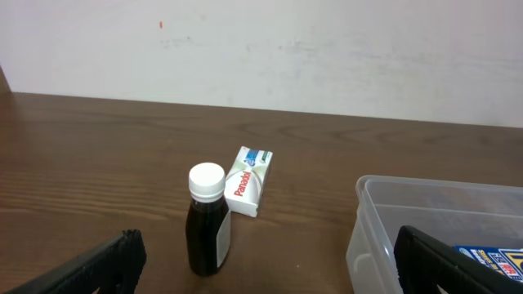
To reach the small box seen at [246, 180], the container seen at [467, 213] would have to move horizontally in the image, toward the left.
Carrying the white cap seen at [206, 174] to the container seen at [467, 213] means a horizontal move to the right in the frame.
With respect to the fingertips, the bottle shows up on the left side of the frame.
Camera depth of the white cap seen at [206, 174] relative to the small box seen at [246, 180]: closer.
